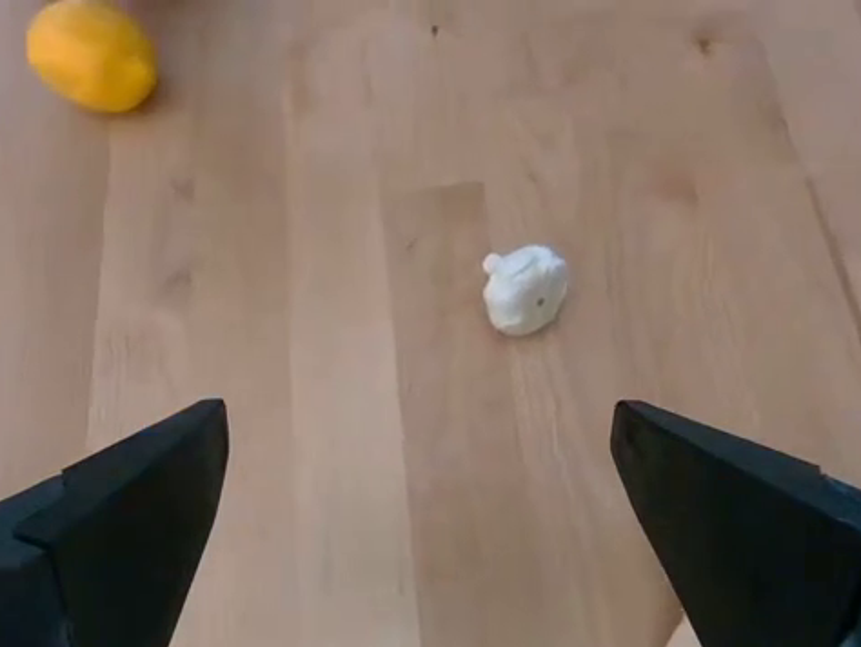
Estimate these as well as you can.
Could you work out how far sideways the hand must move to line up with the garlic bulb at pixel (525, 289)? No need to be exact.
Should be 0.05m to the right.
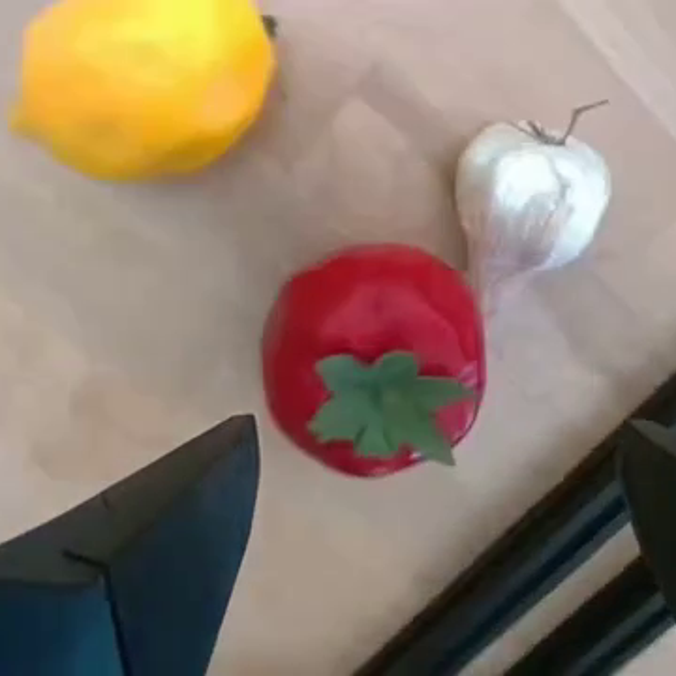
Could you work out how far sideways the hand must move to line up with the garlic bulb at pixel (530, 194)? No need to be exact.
Should be 0.03m to the right.
